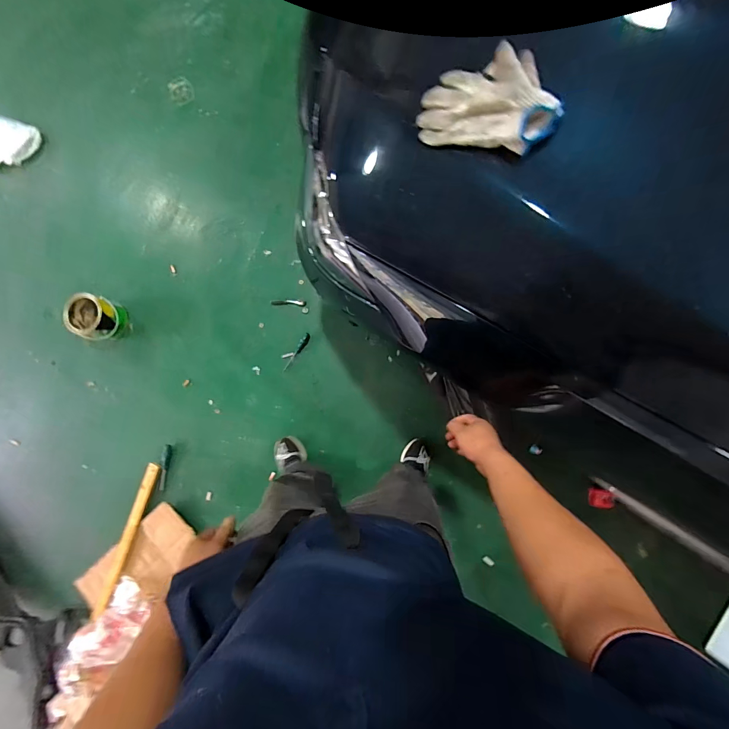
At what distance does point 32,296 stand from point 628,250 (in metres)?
2.292

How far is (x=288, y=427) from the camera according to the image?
4.672 ft

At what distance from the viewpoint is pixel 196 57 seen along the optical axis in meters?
1.554

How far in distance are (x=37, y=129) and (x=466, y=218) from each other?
204.2 centimetres

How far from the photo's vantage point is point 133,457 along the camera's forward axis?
1.551 meters

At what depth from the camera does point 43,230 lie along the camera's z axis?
1651mm

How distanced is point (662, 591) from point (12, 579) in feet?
8.028

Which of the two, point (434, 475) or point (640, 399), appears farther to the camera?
point (434, 475)

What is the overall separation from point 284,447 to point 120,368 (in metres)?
0.832

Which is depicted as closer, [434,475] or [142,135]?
[434,475]

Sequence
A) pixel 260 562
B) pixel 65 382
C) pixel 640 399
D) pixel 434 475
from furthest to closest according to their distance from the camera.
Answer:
pixel 65 382
pixel 434 475
pixel 640 399
pixel 260 562

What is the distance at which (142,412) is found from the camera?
1551mm

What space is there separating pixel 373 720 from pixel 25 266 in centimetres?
223.2

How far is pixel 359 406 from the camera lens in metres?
1.406

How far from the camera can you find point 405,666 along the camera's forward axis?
0.773 feet

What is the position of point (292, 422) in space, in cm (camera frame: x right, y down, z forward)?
(-28.4, 23.0, 141.9)

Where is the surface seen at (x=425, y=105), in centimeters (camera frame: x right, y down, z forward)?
(10.0, -42.5, 58.8)

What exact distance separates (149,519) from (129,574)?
0.227 meters

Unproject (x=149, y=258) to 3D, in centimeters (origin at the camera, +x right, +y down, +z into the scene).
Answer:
(-92.6, -45.6, 153.9)

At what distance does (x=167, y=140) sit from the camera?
1564mm

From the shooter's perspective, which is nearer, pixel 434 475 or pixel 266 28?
pixel 434 475

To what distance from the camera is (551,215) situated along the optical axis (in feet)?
1.736

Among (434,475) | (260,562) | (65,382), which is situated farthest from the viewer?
(65,382)
